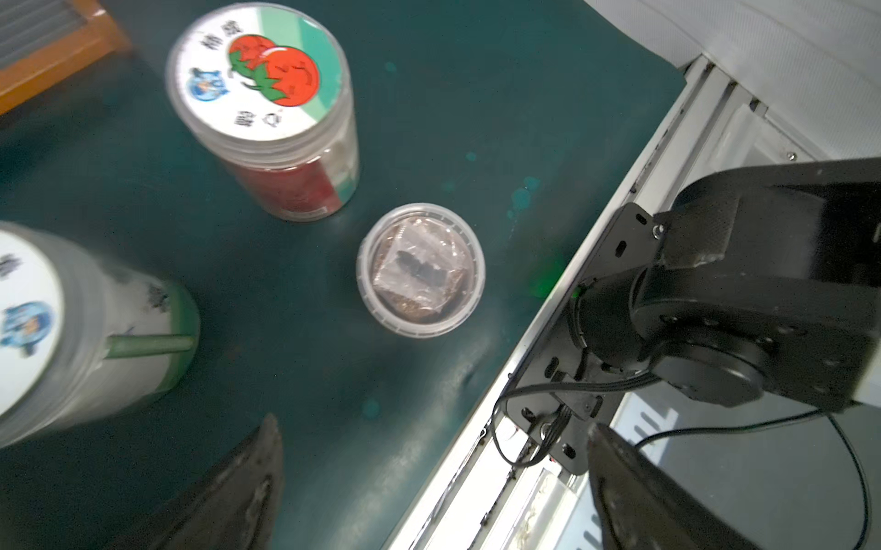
Q1. In the wrist view, how should the gripper be shifted to sit in line with the jar lid located at (258, 71)?
A1. 0.087 m to the left and 0.099 m up.

Q2. How far does the TCP still need to travel forward to reach the level of the jar lid located at (258, 71)?
A2. Approximately 0.113 m.

